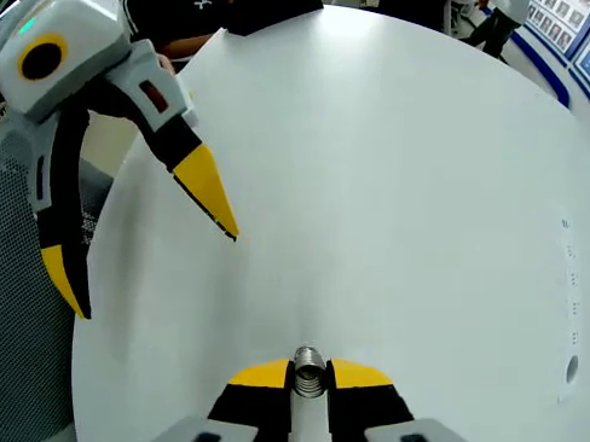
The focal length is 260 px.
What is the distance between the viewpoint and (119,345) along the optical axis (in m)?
0.16

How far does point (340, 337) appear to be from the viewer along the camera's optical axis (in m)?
0.17

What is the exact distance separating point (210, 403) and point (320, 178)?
0.21 metres

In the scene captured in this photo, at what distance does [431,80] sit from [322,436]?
447 mm

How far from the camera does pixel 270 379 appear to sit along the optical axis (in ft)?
0.26

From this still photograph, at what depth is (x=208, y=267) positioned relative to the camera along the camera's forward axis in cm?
19.1

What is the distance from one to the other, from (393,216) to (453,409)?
183mm

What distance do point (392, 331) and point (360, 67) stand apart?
32.7 centimetres

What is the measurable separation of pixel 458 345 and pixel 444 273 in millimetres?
66

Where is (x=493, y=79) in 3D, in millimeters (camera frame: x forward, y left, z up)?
(338, -391, 301)

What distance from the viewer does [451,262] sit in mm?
192

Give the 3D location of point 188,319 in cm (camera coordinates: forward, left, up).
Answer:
(17.4, 8.4, -7.4)

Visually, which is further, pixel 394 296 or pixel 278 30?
pixel 278 30

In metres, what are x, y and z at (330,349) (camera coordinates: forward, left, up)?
(0.167, -0.025, -0.093)

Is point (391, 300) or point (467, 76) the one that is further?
point (467, 76)

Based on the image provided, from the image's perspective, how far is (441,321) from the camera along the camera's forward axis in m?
0.17

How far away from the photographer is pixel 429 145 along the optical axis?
24.5 centimetres

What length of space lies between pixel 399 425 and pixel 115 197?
0.940ft

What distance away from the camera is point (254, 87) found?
277 millimetres

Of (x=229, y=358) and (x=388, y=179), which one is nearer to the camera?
(x=229, y=358)

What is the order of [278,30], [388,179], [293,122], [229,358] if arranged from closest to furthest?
1. [229,358]
2. [388,179]
3. [293,122]
4. [278,30]

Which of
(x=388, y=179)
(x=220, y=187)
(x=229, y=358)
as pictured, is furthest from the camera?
(x=388, y=179)

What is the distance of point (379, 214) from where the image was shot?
21.0cm
